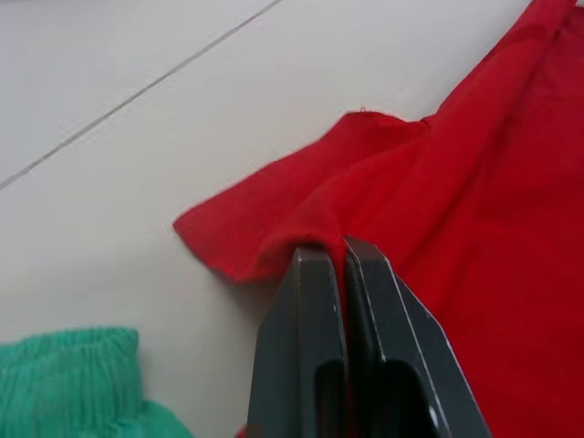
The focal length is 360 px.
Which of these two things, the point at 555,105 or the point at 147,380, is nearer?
the point at 147,380

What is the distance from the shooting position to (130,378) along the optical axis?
4.16 inches

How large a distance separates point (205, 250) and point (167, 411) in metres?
0.06

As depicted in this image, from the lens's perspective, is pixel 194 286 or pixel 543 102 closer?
pixel 194 286

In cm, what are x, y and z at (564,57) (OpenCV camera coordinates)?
(17.8, -10.6, 22.9)

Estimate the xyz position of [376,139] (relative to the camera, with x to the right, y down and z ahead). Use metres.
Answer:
(0.041, -0.039, 0.173)

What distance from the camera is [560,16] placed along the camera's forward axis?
24.7 centimetres

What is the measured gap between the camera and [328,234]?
8.3cm

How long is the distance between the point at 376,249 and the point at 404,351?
0.03 meters

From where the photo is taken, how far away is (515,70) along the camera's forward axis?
0.21 m

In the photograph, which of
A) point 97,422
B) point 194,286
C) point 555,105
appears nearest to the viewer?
point 97,422

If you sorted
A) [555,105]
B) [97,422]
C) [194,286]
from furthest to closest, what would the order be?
[555,105], [194,286], [97,422]

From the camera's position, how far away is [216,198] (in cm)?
15.7

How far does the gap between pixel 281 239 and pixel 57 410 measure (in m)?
0.08

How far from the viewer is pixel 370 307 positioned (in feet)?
0.21

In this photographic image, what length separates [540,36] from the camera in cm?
22.9

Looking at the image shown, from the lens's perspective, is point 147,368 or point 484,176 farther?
point 484,176

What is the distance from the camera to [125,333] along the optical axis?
11.3 centimetres

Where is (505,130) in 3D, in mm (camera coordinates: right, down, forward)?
(113, -47, 187)

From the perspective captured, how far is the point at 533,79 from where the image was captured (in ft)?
0.71

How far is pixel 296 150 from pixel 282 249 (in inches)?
4.17
